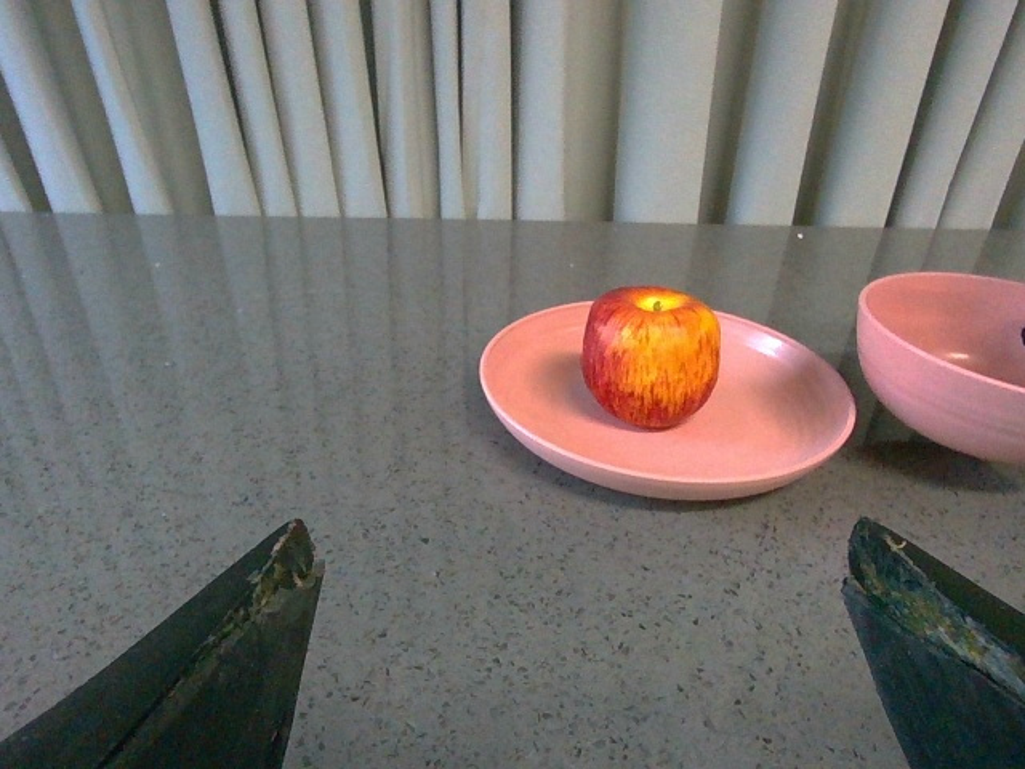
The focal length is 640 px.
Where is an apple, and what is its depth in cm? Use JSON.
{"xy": [652, 358], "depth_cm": 29.9}
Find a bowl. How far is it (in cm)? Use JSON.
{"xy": [945, 369], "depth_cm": 26.9}
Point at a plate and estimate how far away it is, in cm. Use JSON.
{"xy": [753, 441], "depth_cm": 32.9}
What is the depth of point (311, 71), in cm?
63.5
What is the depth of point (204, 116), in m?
0.658
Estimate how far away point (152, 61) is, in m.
0.657
